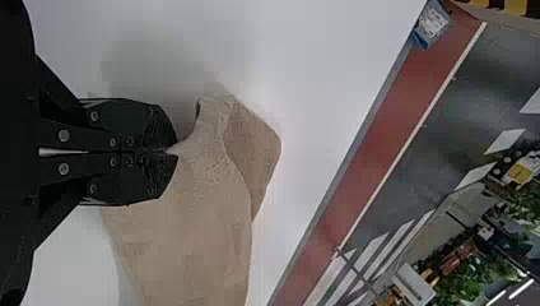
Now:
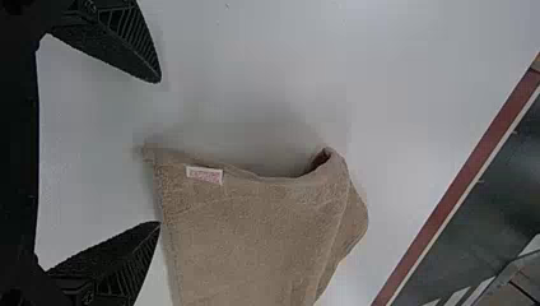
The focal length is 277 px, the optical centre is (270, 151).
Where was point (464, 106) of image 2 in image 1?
[367, 35]
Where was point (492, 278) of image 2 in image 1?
[432, 210]
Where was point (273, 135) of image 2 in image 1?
[156, 60]
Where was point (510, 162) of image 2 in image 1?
[450, 106]
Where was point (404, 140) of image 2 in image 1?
[308, 69]
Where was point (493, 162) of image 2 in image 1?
[435, 107]
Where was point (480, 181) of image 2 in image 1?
[423, 126]
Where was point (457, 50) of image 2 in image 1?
out of view
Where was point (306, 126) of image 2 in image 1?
[193, 51]
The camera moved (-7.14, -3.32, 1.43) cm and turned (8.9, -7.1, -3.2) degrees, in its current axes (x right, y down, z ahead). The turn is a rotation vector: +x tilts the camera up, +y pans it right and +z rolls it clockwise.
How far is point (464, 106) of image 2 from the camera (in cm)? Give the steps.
Match in image 1: (367, 35)
Lens distortion: small
With the camera's turn undone = (367, 35) rotated by (-8.9, 7.1, 3.2) degrees = (407, 85)
Parallax in x = 407 − 464 = -57 px
Pixels from centre = 407 − 270 = 137 px
Depth = (focal length × move right − pixels from centre × move ahead) / parallax = (277 × (-7.14) − 137 × 1.43) / (-57) = (-1977.78 − 195.91) / (-57) = -2173.69 / (-57) = 38.1 cm
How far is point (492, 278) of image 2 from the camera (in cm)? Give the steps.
Match in image 1: (432, 210)
Lens distortion: small
With the camera's turn undone = (432, 210) rotated by (-8.9, 7.1, 3.2) degrees = (487, 276)
Parallax in x = 487 − 492 = -5 px, too small to triangulate
Depth by eye ≈ 493.0 cm
